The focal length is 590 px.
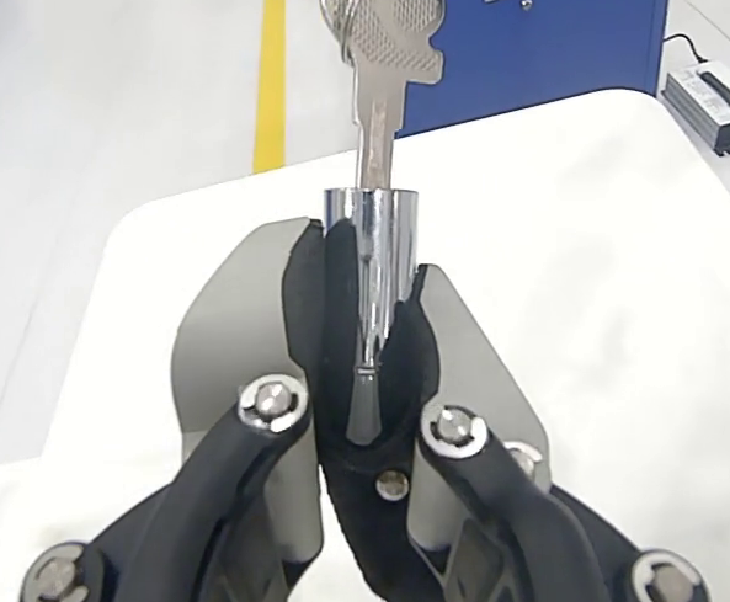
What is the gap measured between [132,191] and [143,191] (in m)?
0.042

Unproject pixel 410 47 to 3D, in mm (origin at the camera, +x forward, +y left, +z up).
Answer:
(113, -9, 49)

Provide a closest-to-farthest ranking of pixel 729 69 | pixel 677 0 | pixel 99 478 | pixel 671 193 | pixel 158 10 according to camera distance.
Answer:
pixel 99 478 → pixel 671 193 → pixel 729 69 → pixel 677 0 → pixel 158 10

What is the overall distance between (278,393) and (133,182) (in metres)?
1.929

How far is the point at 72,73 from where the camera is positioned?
8.176 ft

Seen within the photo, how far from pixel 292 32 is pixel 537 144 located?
6.273ft

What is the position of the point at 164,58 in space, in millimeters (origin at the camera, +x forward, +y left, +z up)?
(2355, 822, 992)

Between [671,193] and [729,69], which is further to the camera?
[729,69]

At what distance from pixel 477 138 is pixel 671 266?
24.2 centimetres

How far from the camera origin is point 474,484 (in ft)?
0.260

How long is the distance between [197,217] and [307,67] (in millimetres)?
1561

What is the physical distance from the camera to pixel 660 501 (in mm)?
352

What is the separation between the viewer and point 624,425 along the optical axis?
38.6cm

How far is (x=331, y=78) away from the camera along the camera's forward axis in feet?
6.323

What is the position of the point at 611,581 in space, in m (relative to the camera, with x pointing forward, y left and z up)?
(0.076, -0.032, -0.036)

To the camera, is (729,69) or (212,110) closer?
(729,69)

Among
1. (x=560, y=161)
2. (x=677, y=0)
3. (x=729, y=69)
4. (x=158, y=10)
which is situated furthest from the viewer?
(x=158, y=10)

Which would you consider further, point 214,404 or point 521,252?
point 521,252

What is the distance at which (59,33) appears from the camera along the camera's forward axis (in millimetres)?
2852

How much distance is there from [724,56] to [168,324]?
1.717 metres

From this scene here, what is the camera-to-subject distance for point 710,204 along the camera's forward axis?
0.479 meters

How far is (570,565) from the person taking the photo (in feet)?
0.234

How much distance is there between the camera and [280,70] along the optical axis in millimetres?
2044
